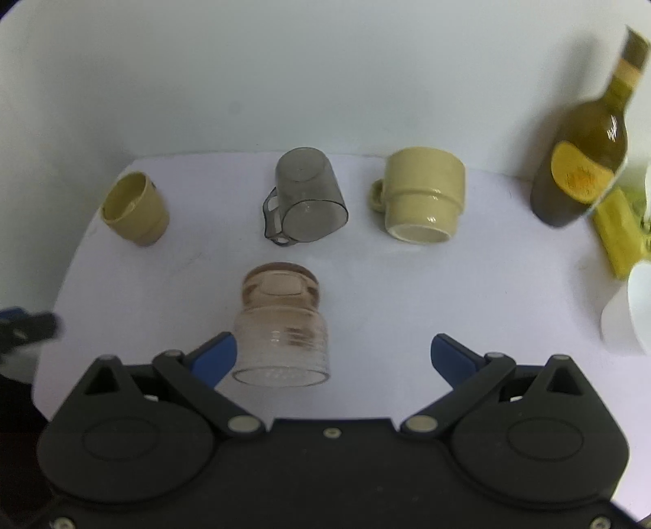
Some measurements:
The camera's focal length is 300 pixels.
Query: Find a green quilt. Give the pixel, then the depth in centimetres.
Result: I don't see a green quilt.
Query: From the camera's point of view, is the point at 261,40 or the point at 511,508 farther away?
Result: Looks like the point at 261,40.
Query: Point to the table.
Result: 488,293
